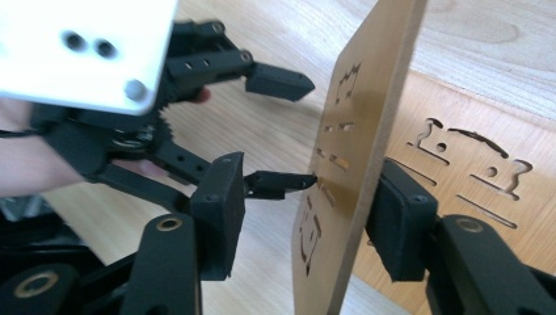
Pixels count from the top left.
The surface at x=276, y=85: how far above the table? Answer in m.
0.047
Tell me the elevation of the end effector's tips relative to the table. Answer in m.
0.105
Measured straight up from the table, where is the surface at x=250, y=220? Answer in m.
0.000
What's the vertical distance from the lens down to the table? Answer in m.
0.214
